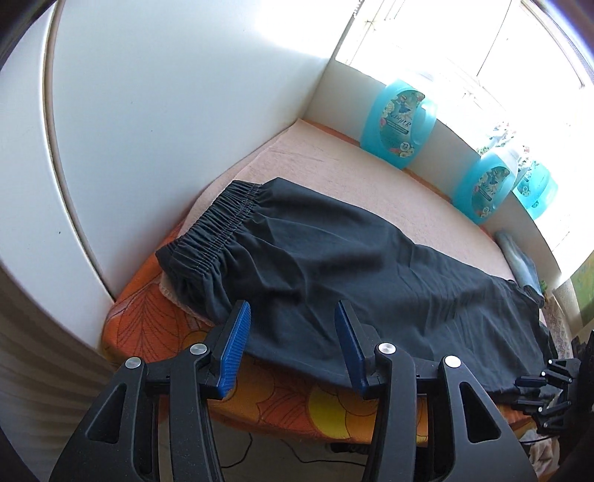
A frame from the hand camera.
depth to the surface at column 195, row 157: 0.165 m
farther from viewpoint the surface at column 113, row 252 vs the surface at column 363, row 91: The surface at column 363, row 91
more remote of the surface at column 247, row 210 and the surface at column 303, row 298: The surface at column 247, row 210
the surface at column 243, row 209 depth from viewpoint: 0.166 m
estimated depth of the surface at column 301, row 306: 0.138 m
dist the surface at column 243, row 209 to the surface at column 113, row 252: 0.098 m
